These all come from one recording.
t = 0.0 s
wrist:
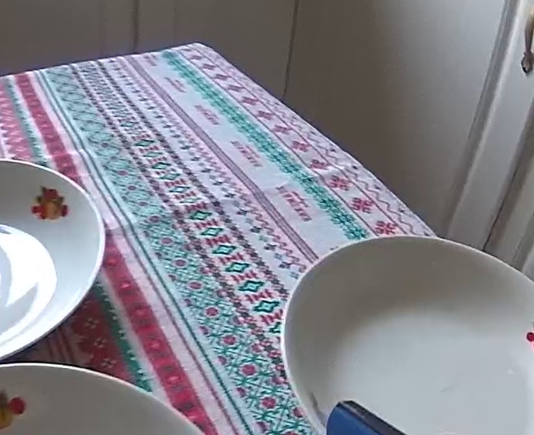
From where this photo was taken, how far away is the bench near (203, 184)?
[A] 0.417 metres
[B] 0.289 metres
A

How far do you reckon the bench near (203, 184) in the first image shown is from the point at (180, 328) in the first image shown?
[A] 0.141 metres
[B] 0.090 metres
A

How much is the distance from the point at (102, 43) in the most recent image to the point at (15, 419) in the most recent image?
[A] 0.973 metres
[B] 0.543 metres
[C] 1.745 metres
A

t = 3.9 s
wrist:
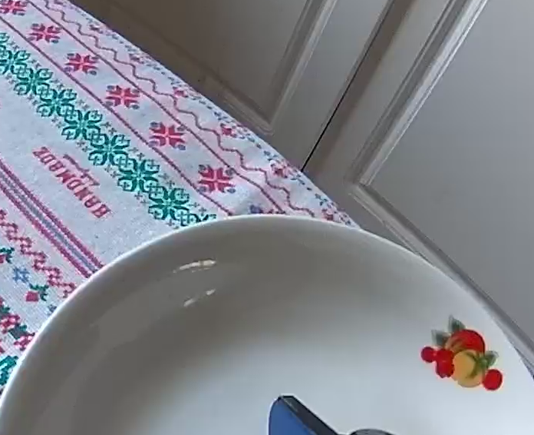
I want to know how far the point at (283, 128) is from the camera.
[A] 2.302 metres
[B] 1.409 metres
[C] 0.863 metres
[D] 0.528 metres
C

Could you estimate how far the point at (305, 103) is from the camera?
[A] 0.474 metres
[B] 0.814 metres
B

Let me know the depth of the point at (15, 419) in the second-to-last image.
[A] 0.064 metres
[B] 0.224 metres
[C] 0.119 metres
B

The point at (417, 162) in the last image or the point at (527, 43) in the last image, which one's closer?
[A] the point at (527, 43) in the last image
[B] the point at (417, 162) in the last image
A

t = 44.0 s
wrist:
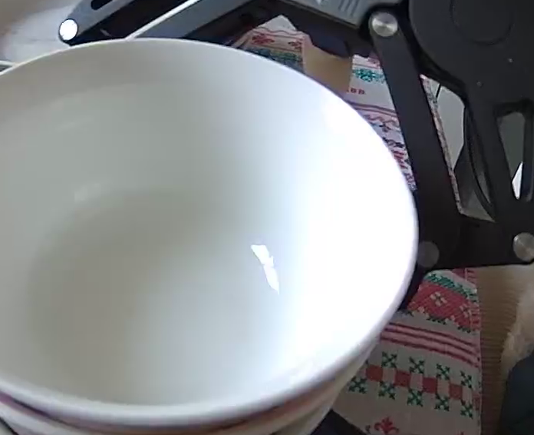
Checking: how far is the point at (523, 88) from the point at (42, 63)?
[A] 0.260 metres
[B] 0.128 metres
B

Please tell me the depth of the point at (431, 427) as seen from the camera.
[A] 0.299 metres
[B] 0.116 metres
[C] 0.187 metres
C

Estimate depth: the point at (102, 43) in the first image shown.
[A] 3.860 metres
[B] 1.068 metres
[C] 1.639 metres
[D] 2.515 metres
B

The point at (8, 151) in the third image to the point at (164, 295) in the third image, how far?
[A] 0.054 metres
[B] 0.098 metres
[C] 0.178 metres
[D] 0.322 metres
A

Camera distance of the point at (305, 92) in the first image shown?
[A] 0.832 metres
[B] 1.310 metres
B

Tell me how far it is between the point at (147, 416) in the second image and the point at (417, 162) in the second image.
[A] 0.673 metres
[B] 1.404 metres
A

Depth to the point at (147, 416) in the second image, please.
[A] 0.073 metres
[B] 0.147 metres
B

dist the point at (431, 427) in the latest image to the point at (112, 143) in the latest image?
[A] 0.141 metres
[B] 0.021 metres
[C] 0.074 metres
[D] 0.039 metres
A

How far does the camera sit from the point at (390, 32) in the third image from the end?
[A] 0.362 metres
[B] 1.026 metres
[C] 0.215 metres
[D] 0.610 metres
B

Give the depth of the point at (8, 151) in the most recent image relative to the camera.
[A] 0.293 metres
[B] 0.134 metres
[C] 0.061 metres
B

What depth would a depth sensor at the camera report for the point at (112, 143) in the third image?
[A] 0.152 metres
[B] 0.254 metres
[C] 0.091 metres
A

